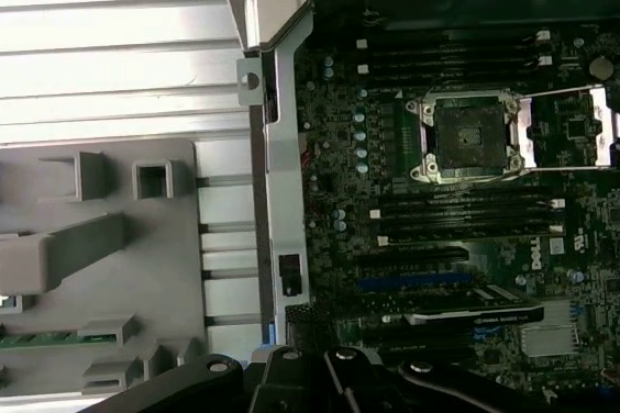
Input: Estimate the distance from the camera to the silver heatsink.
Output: 35.2 cm
